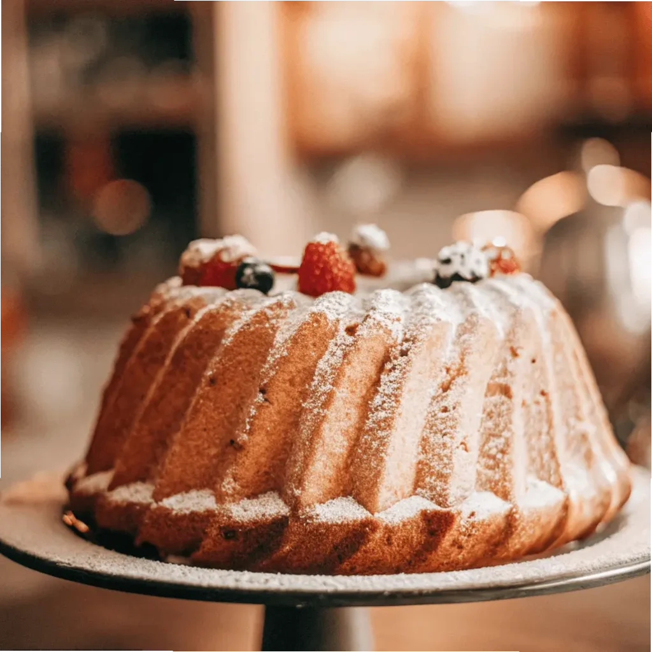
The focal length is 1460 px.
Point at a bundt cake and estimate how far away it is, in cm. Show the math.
Position in the image: (349, 425)
Endpoints: (95, 429), (607, 425)
Span in pixels = sqrt((607 - 95)^2 + (429 - 425)^2) = 512 px
Real span: about 22.0 cm
Distance = focal length * real span / span in pixels = 1460 * 22.0 / 512 = 62.7 cm
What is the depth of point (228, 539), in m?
0.603
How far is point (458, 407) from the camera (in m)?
0.621
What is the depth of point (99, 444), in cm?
69.4
